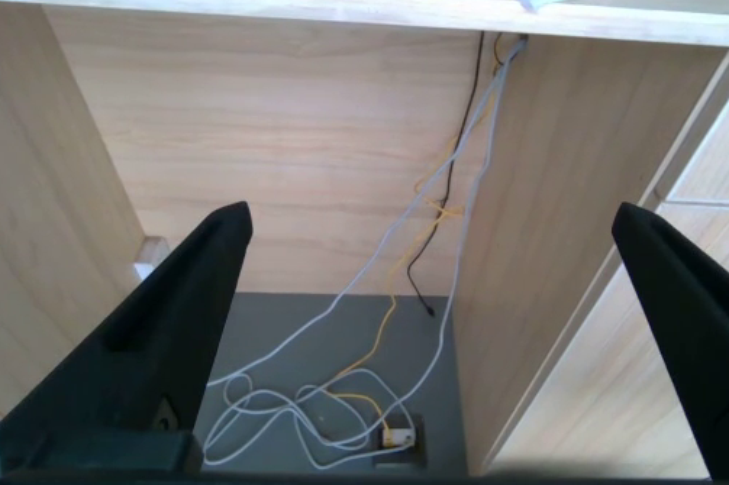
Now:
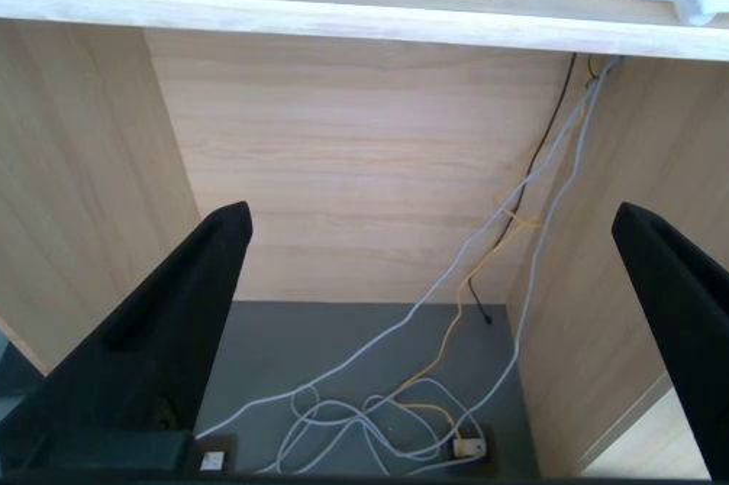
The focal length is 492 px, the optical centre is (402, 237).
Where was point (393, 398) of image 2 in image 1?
[326, 388]
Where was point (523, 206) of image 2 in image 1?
[451, 196]
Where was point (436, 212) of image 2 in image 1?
[367, 202]
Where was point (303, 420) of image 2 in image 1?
[234, 409]
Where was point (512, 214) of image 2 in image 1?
[438, 205]
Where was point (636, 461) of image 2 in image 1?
[546, 448]
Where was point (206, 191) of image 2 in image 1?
[135, 180]
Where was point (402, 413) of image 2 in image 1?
[334, 403]
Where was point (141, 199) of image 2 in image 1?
[47, 184]
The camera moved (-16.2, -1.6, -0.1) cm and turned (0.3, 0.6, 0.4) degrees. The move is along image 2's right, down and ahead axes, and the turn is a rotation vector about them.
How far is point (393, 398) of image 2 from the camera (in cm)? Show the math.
Same point in image 1: (326, 388)
Lens distortion: small
Without the rotation = (326, 388) rotated by (-0.3, -0.6, -0.4) degrees = (322, 392)
Shift in x = 322 − 393 = -71 px
Pixels from centre = 322 − 402 = -80 px
Depth = (focal length × move right − pixels from centre × move ahead) / shift = (492 × (-16.2) − (-80) × (-0.1)) / (-71) = (-7970.4 − 8) / (-71) = -7978.4 / (-71) = 112.4 cm
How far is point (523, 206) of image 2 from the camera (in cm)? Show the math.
Same point in image 1: (451, 196)
Lens distortion: small
Without the rotation = (451, 196) rotated by (-0.3, -0.6, -0.4) degrees = (446, 198)
Shift in x = 446 − 523 = -77 px
Pixels from centre = 446 − 402 = 44 px
Depth = (focal length × move right − pixels from centre × move ahead) / shift = (492 × (-16.2) − 44 × (-0.1)) / (-77) = (-7970.4 − (-4.4)) / (-77) = -7966 / (-77) = 103.5 cm
